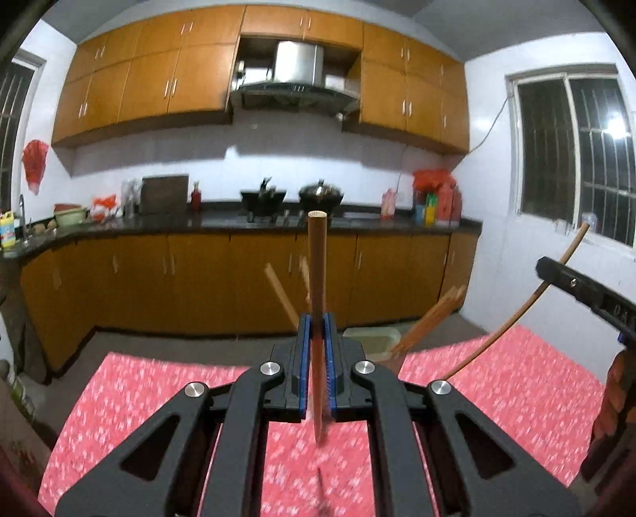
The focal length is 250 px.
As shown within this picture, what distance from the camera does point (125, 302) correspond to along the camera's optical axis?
4.042ft

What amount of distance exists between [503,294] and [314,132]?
2.018 m

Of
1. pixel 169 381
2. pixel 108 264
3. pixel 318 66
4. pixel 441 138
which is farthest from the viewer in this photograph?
pixel 441 138

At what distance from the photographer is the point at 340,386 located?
0.239 feet

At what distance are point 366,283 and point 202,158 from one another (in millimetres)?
1540

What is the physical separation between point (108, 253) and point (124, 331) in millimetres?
619

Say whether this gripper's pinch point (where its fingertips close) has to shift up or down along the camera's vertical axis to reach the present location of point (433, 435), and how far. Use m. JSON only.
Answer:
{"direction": "down", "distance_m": 0.017}

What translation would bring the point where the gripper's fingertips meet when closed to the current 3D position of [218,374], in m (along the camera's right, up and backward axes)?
(-0.194, -0.194, -0.289)

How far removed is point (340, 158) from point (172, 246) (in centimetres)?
144.0

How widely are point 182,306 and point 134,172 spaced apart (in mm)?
1206

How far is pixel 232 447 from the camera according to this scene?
0.143ft

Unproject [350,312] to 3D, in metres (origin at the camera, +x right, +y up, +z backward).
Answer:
(0.229, -0.377, -1.667)

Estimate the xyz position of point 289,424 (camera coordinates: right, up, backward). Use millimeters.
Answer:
(-44, -270, -331)

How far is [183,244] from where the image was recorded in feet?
4.096

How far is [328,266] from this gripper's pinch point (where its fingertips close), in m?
1.387

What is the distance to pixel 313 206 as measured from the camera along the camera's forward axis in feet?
5.456

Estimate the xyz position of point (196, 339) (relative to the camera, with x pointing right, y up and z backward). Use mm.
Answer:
(-817, -546, -1449)

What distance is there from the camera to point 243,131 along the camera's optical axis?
5.464 feet

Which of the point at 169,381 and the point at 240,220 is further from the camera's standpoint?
the point at 240,220

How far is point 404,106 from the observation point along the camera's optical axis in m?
1.542

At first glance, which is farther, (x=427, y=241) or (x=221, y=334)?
(x=427, y=241)

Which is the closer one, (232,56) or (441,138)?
(232,56)

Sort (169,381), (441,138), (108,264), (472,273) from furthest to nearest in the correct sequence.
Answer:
(472,273) → (441,138) → (108,264) → (169,381)

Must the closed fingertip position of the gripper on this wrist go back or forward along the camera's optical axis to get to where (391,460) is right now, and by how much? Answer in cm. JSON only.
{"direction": "back", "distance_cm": 9.0}

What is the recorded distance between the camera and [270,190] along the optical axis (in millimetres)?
1458

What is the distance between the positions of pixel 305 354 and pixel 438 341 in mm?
1863

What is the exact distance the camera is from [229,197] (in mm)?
1774
